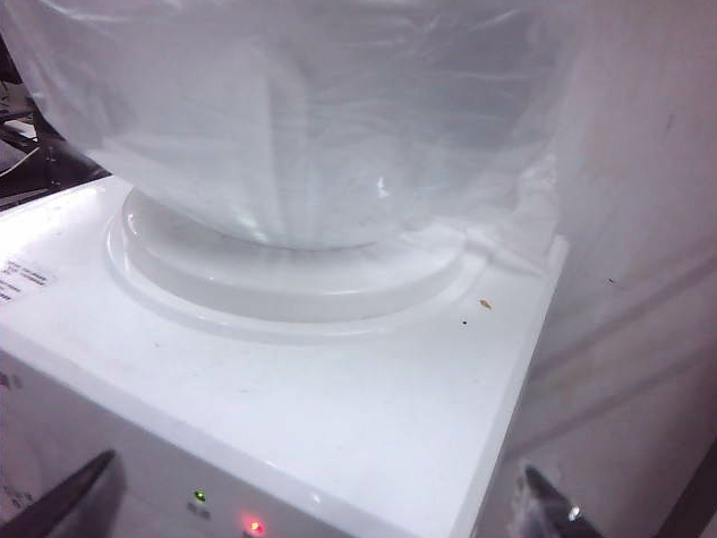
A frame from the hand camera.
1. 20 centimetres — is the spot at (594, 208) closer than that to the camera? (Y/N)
N
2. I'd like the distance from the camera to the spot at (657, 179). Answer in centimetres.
approximately 34.0 centimetres
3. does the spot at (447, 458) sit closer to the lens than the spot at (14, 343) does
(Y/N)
Y
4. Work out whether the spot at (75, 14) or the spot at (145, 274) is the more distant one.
the spot at (145, 274)
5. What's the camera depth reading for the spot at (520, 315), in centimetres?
approximately 26.0 centimetres
